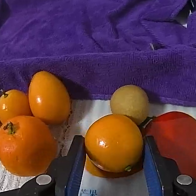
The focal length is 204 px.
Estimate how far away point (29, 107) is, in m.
0.14
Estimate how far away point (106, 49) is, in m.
0.19
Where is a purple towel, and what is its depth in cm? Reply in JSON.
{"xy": [97, 37], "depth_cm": 20.2}
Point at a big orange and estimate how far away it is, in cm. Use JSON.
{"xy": [26, 145], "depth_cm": 10.9}
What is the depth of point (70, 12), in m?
0.26
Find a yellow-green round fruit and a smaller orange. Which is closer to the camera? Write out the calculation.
Yellow-green round fruit: pixel (130, 104), depth ~ 12.8 cm
Smaller orange: pixel (114, 143), depth ~ 10.3 cm
Depths: 10.3 < 12.8
Closer: smaller orange
